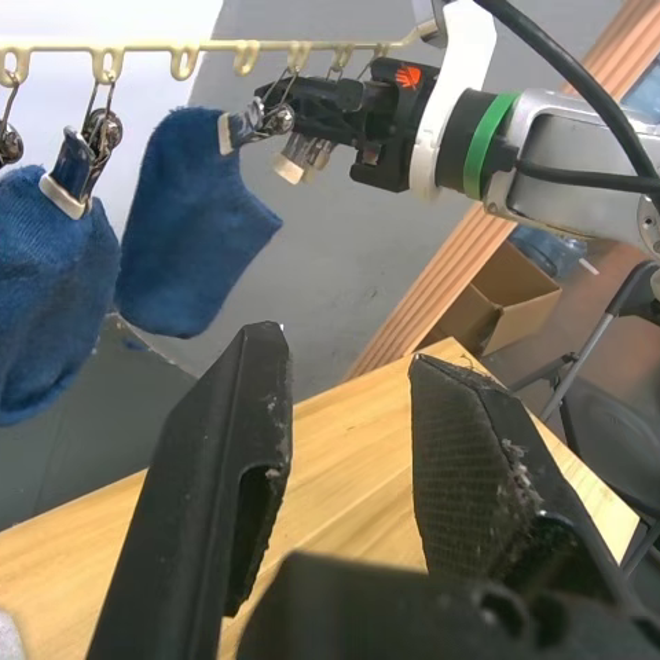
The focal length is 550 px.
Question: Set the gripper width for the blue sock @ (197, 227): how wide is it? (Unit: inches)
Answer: 3.3 in

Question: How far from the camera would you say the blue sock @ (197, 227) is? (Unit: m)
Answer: 0.317 m

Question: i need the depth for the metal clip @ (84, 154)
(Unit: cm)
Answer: 19.2 cm

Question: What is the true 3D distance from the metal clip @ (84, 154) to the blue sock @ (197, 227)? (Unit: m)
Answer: 0.126 m

